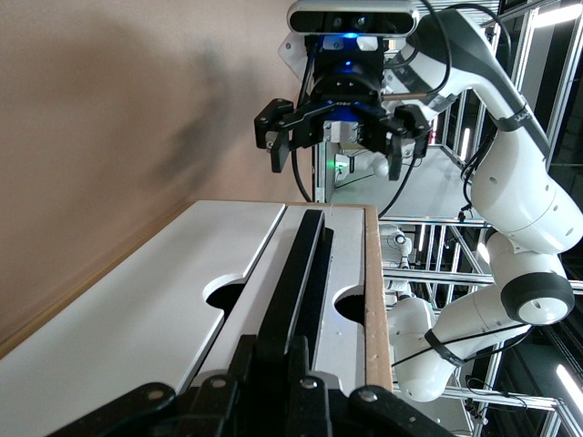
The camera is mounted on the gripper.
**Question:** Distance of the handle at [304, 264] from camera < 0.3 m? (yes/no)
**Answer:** yes

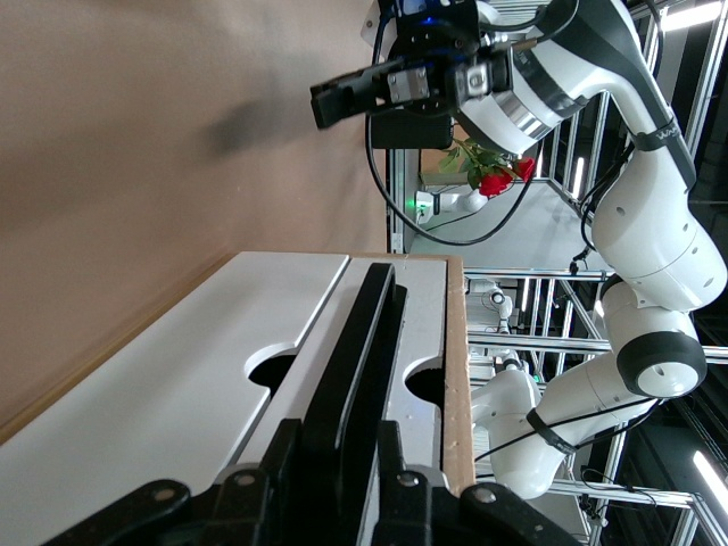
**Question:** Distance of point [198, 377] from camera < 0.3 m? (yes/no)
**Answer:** yes

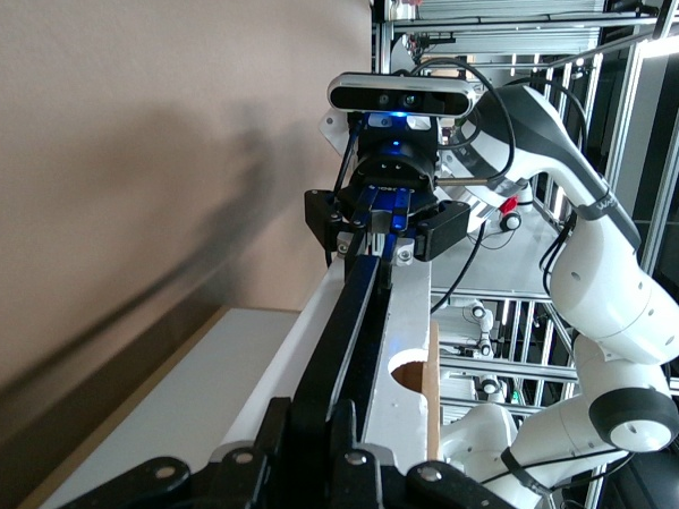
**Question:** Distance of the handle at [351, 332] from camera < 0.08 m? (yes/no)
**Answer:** no

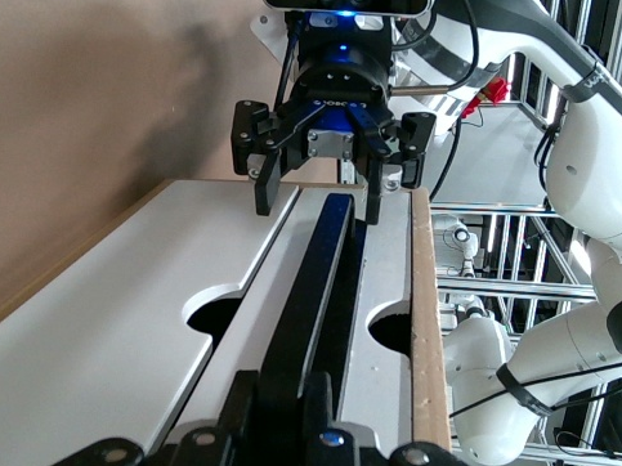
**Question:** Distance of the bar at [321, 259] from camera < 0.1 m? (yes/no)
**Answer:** no

